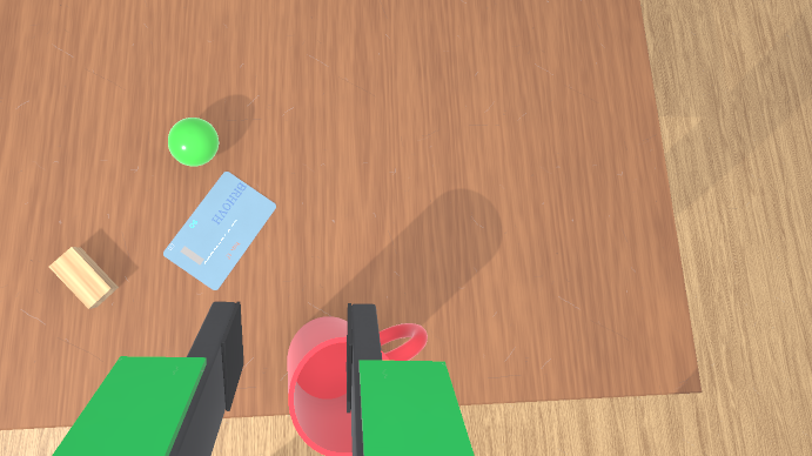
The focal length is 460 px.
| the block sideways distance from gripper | Left: 19 centimetres |
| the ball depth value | 35 centimetres |
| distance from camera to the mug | 36 centimetres |
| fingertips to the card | 29 centimetres |
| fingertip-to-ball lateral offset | Left: 10 centimetres |
